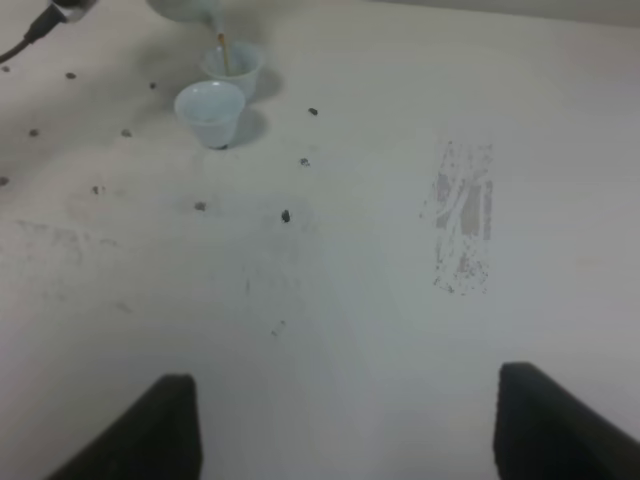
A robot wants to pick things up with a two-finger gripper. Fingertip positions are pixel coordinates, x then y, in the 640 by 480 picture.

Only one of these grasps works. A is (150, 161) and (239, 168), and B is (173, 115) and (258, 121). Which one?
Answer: B

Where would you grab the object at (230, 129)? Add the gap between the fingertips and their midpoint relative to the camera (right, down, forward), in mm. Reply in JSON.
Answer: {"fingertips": [[169, 130], [258, 117]], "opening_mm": 88, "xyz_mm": [-105, -98, 499]}

